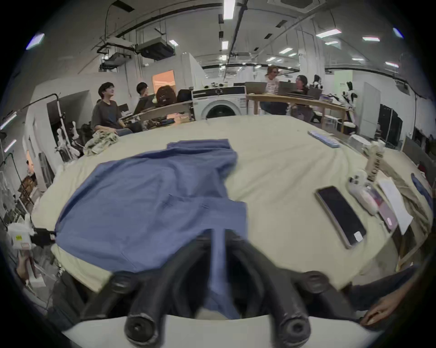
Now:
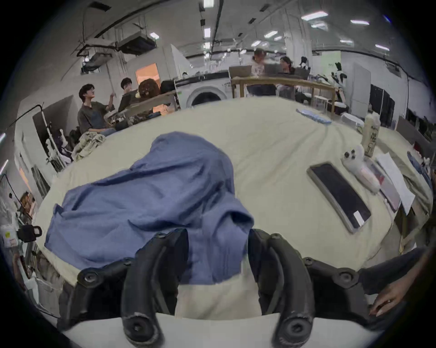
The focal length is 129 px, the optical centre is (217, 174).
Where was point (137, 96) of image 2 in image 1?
[154, 101]
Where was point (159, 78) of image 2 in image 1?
[175, 85]
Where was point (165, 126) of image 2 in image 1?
[179, 134]
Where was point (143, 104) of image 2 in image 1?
[159, 110]
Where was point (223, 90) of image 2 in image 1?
[238, 105]
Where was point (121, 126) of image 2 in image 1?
[135, 127]
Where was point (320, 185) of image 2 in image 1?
[324, 207]
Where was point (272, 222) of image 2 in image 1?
[278, 238]
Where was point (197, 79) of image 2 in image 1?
[214, 92]
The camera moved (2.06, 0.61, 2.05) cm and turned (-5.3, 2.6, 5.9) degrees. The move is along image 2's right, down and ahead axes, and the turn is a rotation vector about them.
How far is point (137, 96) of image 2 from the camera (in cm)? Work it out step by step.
Match in image 1: (154, 101)
Lens distortion: too large to triangulate
Depth ≈ 112.7 cm
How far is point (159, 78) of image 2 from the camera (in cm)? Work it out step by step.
Match in image 1: (175, 85)
Lens distortion: too large to triangulate
Depth ≈ 442.9 cm
